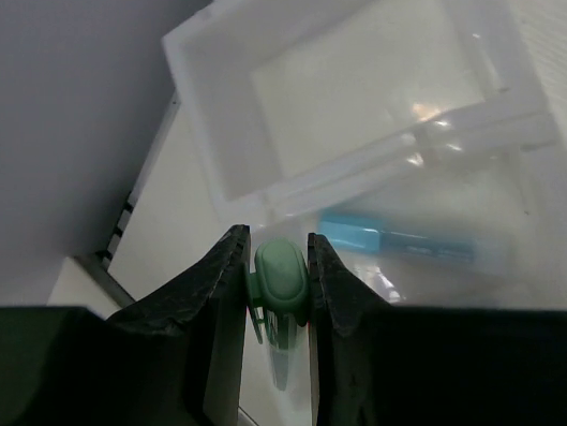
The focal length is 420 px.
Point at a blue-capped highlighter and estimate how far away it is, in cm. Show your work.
Position in the image: (355, 233)
Opposite edges: (320, 227), (509, 259)
Apparent span = sqrt((509 - 320)**2 + (259 - 227)**2) = 192 px
True span ~ 11.5 cm
Distance = focal length * true span / apparent span = 420 * 11.5 / 192 = 25.2 cm
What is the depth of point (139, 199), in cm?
37.9
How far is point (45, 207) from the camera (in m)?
0.361
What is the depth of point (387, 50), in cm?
27.0
